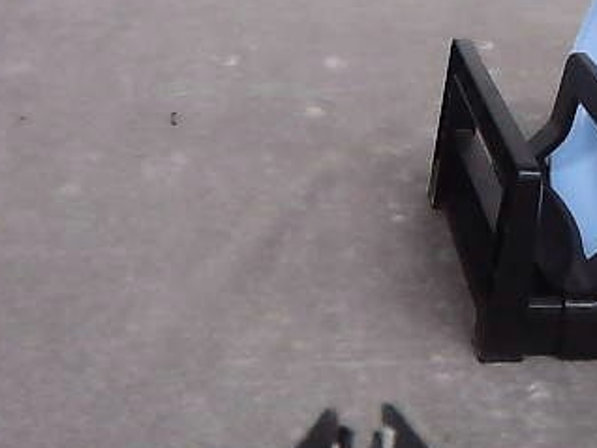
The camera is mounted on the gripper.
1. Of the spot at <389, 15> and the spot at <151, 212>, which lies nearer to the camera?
The spot at <151, 212>.
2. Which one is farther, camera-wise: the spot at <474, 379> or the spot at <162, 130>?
The spot at <162, 130>.
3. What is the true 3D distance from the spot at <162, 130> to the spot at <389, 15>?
24.4cm.
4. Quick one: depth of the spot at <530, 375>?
30.2cm.
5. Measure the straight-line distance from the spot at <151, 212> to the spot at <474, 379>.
16.6cm.
